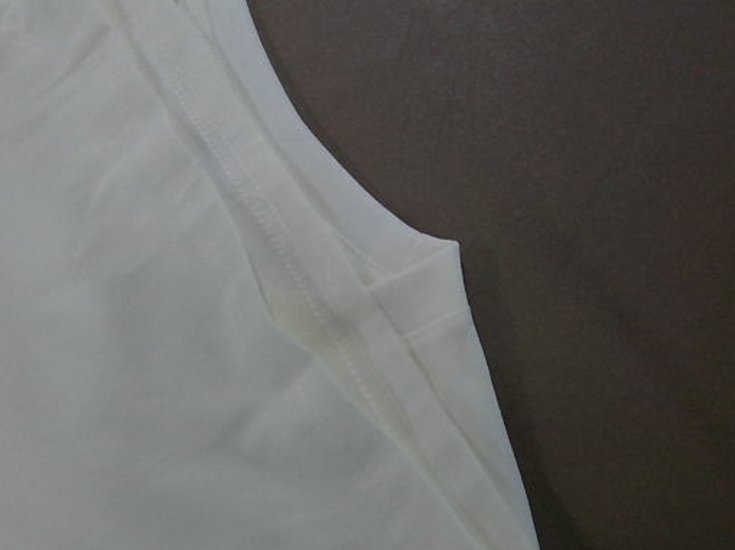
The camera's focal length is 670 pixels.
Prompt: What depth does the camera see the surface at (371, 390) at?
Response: Estimated at 21.9 cm.

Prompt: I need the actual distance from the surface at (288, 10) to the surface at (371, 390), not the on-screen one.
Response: About 15.2 cm apart.

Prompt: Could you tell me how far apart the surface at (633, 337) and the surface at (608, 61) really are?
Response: Roughly 9.7 cm in a straight line.

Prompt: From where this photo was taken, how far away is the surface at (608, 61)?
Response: That's 22.8 cm.

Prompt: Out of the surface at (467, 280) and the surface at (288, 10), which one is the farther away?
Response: The more distant is the surface at (288, 10).

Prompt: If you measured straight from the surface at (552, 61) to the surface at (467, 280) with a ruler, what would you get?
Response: That's roughly 8.5 cm.

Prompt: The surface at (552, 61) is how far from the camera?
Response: 23.2 cm, roughly.

